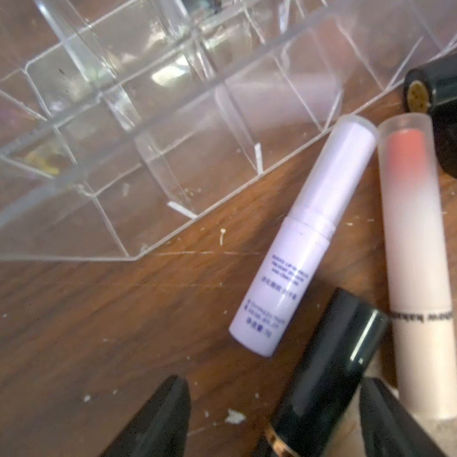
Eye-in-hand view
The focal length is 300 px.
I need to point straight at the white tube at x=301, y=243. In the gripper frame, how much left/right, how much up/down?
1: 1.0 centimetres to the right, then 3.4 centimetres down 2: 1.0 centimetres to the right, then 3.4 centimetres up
2
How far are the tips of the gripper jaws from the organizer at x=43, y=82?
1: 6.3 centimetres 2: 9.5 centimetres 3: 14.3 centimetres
3
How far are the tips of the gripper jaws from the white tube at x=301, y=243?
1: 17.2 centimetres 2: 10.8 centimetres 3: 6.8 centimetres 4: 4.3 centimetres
4
